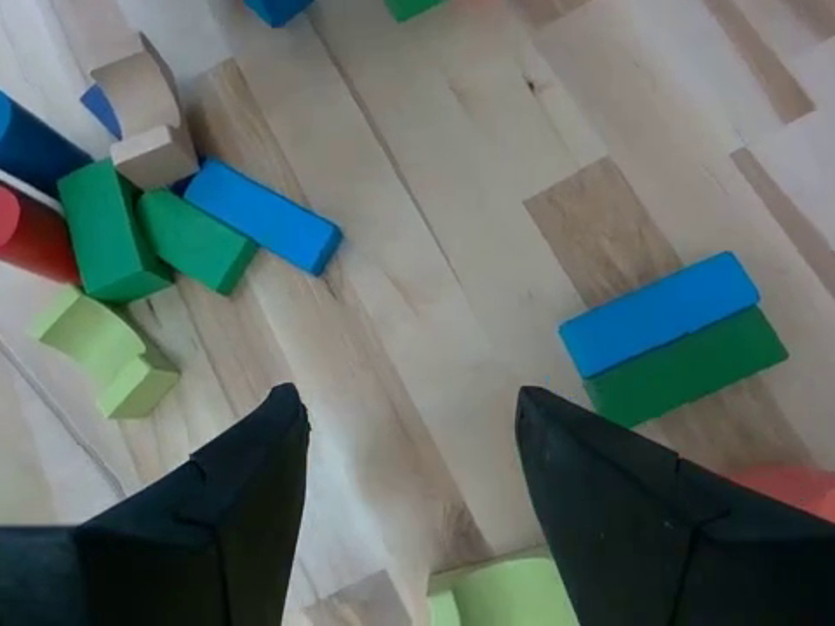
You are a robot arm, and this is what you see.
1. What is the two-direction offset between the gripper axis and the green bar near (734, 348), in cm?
Right by 14.1 centimeters / down by 3.3 centimeters
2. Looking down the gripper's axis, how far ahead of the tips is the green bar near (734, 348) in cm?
~11.2 centimeters
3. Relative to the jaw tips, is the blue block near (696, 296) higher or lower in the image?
Higher
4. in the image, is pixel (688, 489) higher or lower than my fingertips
Lower
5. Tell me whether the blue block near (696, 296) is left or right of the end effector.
Right
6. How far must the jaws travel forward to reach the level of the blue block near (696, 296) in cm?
~12.4 centimeters
